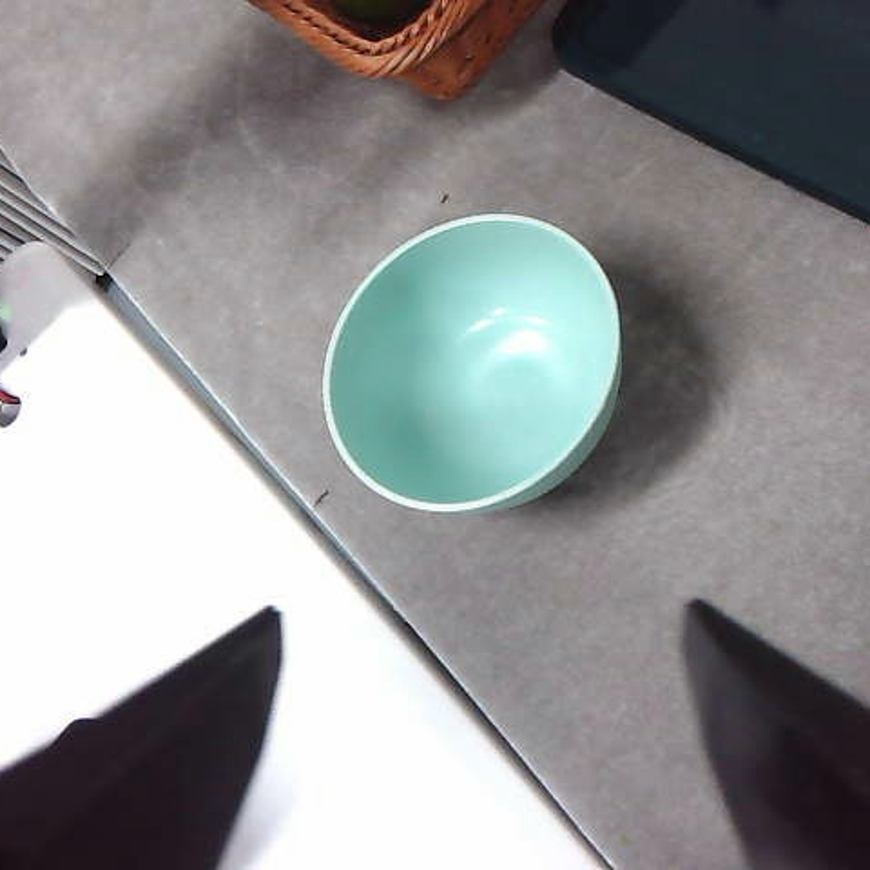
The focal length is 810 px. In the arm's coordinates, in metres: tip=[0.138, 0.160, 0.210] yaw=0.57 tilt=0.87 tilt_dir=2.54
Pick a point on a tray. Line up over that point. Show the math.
Tray: at (829, 127)
Where the gripper would land: (707, 721)
Error right in the image ≈ 0.072 m
Error up in the image ≈ 0.227 m
Image right, in the arm's axes = (cos(yaw), sin(yaw)) = (cos(0.57), sin(0.57)) = (0.842, 0.540)
Image up, in the arm's axes = (-sin(yaw), cos(yaw)) = (-0.540, 0.842)
Move = error right × image right + error up × image up = 0.072 × (0.842, 0.540) + 0.227 × (-0.540, 0.842) = (-0.062, 0.230) m
New position = tip + move = (0.138, 0.160) + (-0.062, 0.230) = (0.076, 0.390) m
Distance to move = √((-0.062)² + 0.230²) = 0.238 m
Already lined up (within 0.02 m)? 0.238 ≥ 0.02, so no
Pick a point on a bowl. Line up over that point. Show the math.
Bowl: at (475, 363)
Where the gripper would land: (707, 721)
Error right in the image ≈ -0.084 m
Error up in the image ≈ 0.151 m
Image right, in the arm's axes = (cos(yaw), sin(yaw)) = (cos(0.57), sin(0.57)) = (0.842, 0.540)
Image up, in the arm's axes = (-sin(yaw), cos(yaw)) = (-0.540, 0.842)
Move = error right × image right + error up × image up = -0.084 × (0.842, 0.540) + 0.151 × (-0.540, 0.842) = (-0.152, 0.082) m
New position = tip + move = (0.138, 0.160) + (-0.152, 0.082) = (-0.014, 0.242) m
Distance to move = √((-0.152)² + 0.082²) = 0.173 m
Already lined up (within 0.02 m)? 0.173 ≥ 0.02, so no
